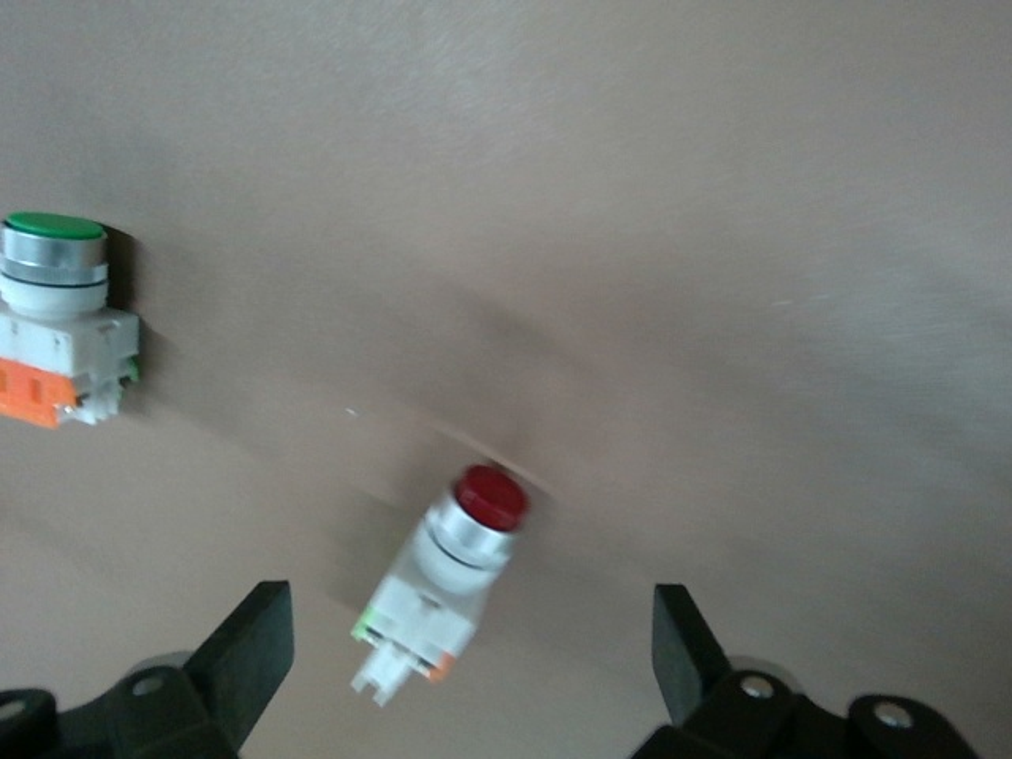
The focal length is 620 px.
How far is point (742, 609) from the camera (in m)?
0.213
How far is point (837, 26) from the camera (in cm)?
15.5
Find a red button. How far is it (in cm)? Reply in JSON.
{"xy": [449, 570], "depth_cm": 18.7}
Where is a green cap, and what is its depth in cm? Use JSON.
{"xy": [56, 226], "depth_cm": 18.4}
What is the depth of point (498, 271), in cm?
18.7
